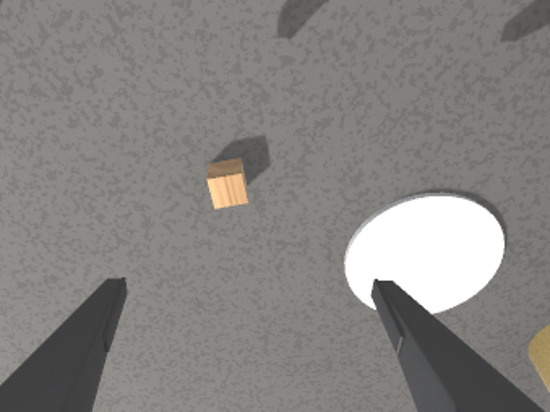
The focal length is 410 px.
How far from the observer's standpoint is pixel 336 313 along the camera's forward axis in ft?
1.016

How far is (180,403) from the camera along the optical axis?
35.5 centimetres

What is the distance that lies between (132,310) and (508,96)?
0.892ft

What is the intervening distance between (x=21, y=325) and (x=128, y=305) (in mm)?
86

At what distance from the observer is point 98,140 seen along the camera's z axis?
0.724 ft

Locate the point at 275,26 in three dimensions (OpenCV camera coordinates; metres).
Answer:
(0.000, -0.090, 0.197)

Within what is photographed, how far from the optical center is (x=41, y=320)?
293 mm

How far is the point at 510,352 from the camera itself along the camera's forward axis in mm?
344

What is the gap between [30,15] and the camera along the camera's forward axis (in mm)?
181

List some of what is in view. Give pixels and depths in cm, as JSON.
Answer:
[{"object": "coaster", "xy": [427, 250], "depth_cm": 27.8}, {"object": "block", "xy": [227, 184], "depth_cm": 22.2}]

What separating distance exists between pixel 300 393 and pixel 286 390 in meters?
0.013

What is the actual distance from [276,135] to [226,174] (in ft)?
0.120

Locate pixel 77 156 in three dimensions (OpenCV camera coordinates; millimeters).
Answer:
(-116, -29, 225)

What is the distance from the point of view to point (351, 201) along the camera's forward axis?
258 millimetres

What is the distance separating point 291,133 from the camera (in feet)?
0.754
